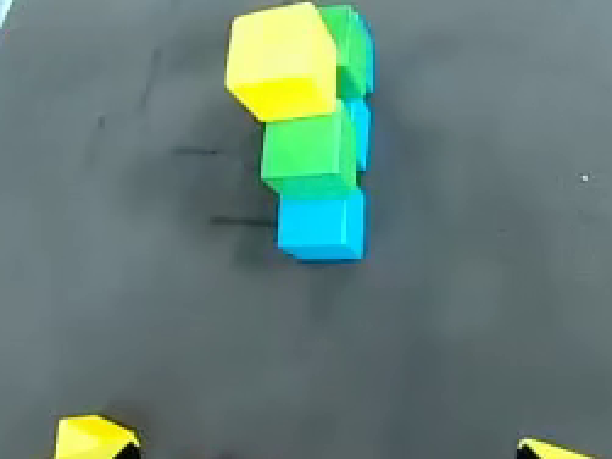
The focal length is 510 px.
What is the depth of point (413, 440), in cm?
20.8
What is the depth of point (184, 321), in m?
0.252
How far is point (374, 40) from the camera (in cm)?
24.9
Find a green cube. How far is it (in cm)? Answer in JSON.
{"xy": [342, 23], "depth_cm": 18.9}
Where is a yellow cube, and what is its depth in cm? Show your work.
Position in the image: (284, 47)
Edge pixels: (227, 62), (335, 62)
Apparent span = 335 - 227 = 108 px
Real span ~ 3.7 cm
Depth = focal length * real span / apparent span = 510 * 3.7 / 108 = 17.5 cm
